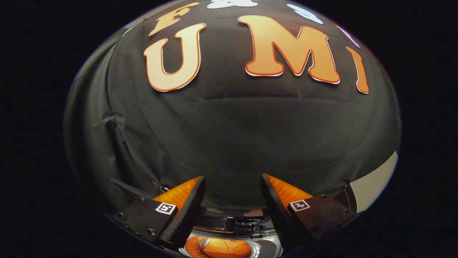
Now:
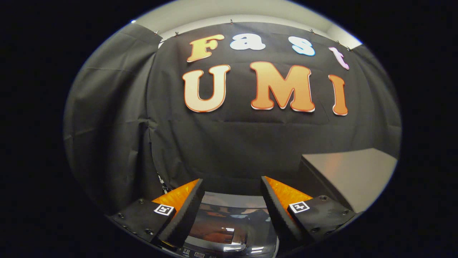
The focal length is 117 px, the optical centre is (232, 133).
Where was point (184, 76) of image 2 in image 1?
[145, 52]
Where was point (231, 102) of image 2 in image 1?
[211, 69]
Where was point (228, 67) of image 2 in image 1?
[202, 25]
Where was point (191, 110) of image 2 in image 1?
[158, 91]
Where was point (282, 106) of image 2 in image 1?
[296, 73]
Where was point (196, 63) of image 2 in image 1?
[159, 33]
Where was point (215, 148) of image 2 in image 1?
[199, 139]
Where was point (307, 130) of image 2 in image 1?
[328, 111]
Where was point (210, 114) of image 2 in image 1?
[183, 91]
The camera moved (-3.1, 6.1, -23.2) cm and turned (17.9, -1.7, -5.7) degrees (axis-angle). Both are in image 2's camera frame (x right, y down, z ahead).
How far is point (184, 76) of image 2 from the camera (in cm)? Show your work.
In image 1: (145, 52)
Lens distortion: too large to triangulate
Depth ≈ 65.0 cm
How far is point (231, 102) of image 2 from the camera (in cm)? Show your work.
In image 1: (211, 69)
Lens distortion: too large to triangulate
Depth ≈ 62.1 cm
